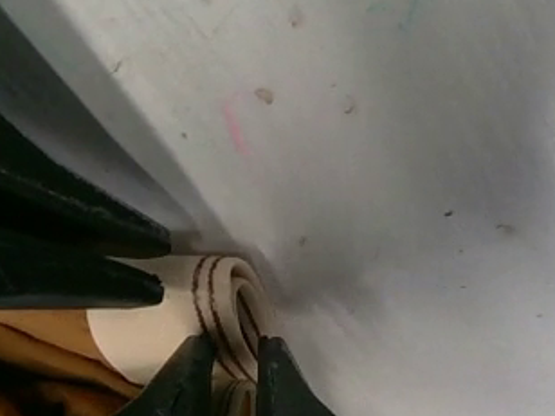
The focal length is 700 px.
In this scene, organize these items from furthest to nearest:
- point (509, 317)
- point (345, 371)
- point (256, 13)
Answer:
point (345, 371) → point (509, 317) → point (256, 13)

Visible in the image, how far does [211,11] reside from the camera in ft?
0.40

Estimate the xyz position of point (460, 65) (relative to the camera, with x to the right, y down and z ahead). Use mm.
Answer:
(29, -23, 114)

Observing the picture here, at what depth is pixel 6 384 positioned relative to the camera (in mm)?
181

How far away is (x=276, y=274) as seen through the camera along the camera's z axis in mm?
152

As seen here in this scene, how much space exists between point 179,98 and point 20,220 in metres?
0.04

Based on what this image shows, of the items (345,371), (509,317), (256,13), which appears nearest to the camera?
(256,13)

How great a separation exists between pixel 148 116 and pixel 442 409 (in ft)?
0.31

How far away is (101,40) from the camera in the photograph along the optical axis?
0.13 metres

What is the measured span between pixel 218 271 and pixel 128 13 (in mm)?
52

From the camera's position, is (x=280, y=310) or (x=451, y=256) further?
(x=280, y=310)

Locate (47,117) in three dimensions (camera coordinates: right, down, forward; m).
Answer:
(-0.047, -0.019, 0.145)

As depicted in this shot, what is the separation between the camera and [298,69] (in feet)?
0.40

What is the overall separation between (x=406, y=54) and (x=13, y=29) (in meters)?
0.07

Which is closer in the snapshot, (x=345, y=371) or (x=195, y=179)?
(x=195, y=179)

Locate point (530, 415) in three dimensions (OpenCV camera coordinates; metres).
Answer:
(0.056, 0.046, 0.155)

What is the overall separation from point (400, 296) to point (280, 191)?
34mm

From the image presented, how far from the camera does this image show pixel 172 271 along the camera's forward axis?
14.3cm

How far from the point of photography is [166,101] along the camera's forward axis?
13.4cm

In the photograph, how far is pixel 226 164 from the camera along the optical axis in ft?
0.46

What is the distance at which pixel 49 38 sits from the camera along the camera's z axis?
13.4 centimetres

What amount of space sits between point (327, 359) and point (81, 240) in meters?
0.07

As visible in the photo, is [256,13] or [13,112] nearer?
[256,13]
